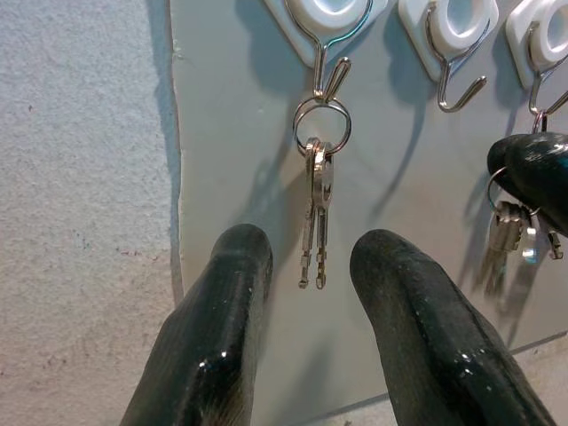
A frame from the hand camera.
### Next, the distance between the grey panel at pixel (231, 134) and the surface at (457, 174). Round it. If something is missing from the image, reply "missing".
11 centimetres.

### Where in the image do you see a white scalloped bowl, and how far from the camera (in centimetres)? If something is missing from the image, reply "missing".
missing

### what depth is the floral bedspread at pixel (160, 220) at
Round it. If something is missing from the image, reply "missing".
missing

